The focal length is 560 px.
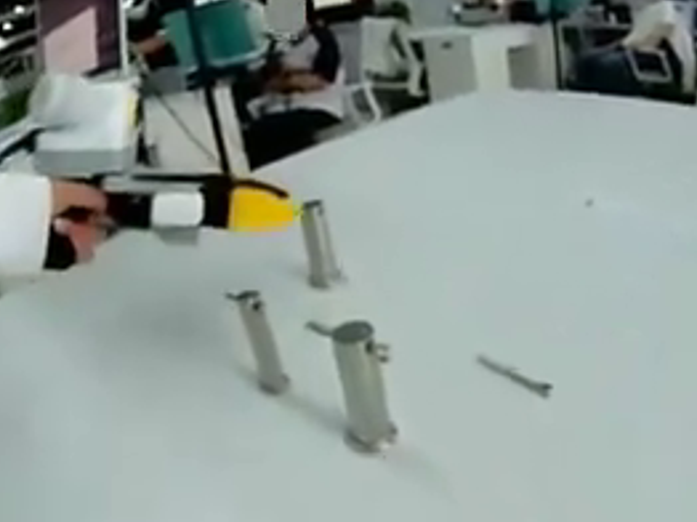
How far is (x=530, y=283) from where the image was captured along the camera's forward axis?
1.277ft

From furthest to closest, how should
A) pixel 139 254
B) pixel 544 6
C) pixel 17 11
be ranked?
1. pixel 17 11
2. pixel 544 6
3. pixel 139 254

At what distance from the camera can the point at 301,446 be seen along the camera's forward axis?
0.909 ft

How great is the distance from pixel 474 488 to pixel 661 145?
2.055ft

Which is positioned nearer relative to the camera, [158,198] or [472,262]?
[158,198]

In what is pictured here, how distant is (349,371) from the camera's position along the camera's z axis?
248mm

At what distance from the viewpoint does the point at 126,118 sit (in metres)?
0.349

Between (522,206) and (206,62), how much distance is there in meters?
1.651

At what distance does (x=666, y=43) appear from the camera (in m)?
3.511

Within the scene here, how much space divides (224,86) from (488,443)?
2172mm

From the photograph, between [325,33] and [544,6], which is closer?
[325,33]

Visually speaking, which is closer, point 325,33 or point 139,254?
point 139,254

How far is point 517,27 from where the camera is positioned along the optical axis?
349.0cm

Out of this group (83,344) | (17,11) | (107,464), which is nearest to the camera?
(107,464)

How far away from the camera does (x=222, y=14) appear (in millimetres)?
1824

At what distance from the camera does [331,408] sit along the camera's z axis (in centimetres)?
30.1

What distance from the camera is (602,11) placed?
4.532 metres

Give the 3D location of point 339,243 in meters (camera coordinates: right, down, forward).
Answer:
(-0.008, -0.016, 0.512)

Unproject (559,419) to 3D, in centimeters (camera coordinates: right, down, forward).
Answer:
(10.7, 7.7, 26.1)

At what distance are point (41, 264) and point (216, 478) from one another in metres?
0.198

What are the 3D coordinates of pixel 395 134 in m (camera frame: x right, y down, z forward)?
(0.074, -0.201, 0.879)

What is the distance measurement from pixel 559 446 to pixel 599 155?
507 mm

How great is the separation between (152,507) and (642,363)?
276 mm
